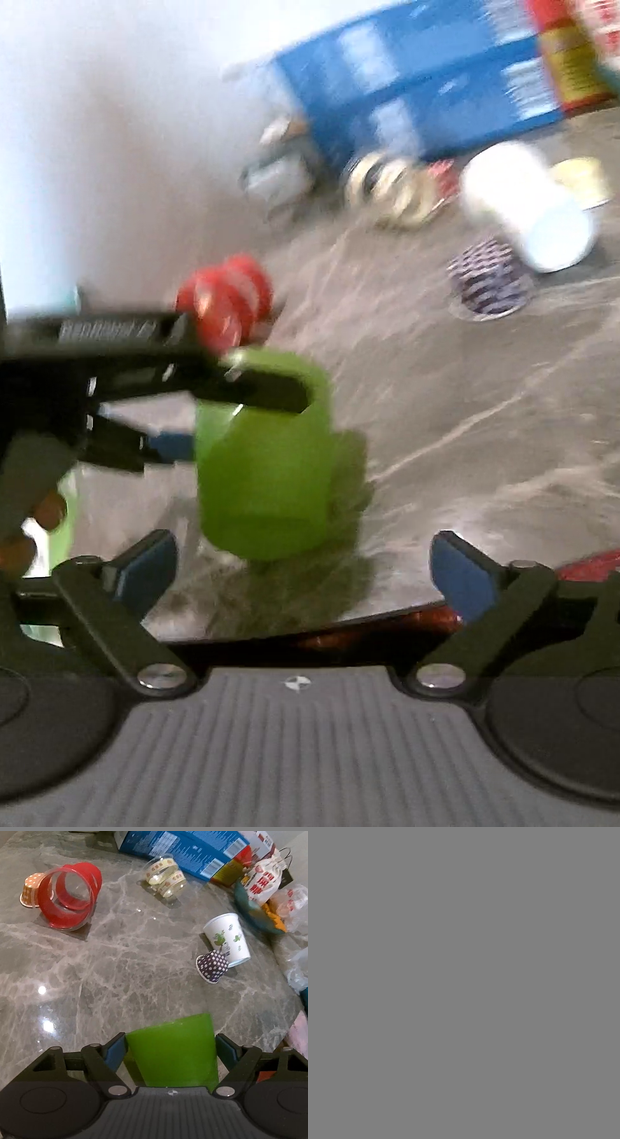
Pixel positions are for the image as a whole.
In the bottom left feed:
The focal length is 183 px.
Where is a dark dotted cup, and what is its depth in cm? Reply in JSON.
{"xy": [211, 967], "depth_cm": 24.8}
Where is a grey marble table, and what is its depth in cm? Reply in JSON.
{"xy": [122, 958], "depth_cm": 19.8}
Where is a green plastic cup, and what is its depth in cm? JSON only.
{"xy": [173, 1053], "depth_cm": 11.5}
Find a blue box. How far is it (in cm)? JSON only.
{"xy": [185, 846], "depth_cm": 33.4}
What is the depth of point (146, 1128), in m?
0.041
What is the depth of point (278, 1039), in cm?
32.7
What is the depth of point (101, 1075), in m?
0.069
